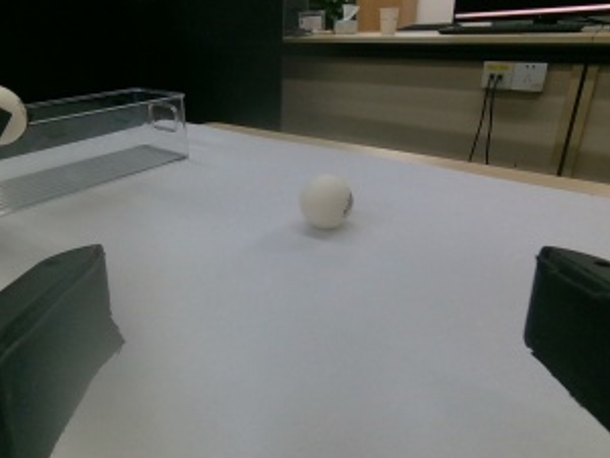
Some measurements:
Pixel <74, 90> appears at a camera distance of 32 inches.
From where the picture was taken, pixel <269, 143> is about 22 inches away.
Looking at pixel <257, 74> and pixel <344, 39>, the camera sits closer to pixel <257, 74>.
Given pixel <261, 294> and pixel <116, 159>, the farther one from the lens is pixel <116, 159>.
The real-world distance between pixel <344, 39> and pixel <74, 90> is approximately 42 inches.
